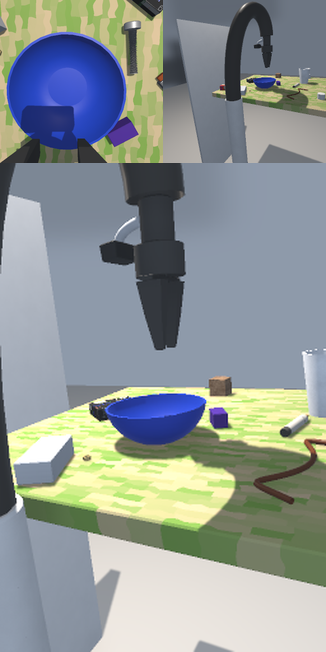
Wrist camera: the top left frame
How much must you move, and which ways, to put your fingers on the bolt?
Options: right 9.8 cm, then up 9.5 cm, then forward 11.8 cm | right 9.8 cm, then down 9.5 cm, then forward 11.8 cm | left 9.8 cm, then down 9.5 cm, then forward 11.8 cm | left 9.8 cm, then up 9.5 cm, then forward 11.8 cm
right 9.8 cm, then up 9.5 cm, then forward 11.8 cm

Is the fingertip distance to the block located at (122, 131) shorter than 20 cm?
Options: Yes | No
Yes

